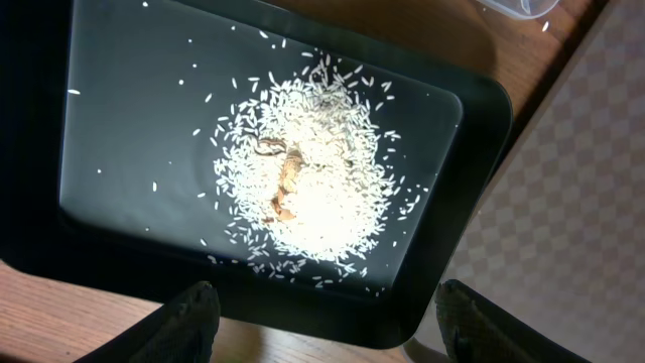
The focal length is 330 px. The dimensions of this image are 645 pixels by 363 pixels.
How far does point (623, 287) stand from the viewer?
10.34 inches

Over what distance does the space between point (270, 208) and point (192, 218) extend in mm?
56

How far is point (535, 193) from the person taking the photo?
235mm

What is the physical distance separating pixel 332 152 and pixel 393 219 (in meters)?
0.068

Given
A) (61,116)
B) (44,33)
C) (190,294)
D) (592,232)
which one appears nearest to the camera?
(190,294)

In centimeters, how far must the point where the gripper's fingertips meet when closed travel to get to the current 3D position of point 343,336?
14.6

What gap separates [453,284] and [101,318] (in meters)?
0.284

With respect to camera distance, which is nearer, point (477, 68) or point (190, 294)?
point (190, 294)

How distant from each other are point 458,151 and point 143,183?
21.3 centimetres

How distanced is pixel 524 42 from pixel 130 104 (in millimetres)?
253

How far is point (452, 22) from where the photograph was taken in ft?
0.660

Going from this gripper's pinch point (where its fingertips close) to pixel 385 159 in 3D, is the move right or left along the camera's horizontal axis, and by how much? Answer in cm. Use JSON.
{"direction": "right", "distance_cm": 4.2}

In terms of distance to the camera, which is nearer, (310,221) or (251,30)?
(251,30)

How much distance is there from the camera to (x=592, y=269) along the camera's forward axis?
256 millimetres

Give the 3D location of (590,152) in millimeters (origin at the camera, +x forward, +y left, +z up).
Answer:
(228, -187, 21)

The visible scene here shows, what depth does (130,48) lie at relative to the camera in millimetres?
196

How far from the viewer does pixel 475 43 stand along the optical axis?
205mm

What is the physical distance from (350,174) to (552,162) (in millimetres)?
144

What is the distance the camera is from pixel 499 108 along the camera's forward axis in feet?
0.599

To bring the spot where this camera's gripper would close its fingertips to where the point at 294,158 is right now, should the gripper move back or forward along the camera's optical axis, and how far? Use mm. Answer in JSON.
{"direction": "forward", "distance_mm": 119}

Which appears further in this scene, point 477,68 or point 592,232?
point 592,232

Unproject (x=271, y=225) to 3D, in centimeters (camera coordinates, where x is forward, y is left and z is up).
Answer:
(23.2, 3.8, -3.1)

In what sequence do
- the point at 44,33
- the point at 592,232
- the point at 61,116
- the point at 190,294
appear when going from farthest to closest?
1. the point at 592,232
2. the point at 61,116
3. the point at 44,33
4. the point at 190,294

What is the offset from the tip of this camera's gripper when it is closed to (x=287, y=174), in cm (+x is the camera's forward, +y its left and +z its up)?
(12.3, 2.4, 3.8)

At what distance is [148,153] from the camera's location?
0.216 m

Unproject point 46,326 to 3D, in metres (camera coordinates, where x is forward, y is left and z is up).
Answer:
(0.257, 0.221, -0.114)

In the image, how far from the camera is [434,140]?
0.724 ft
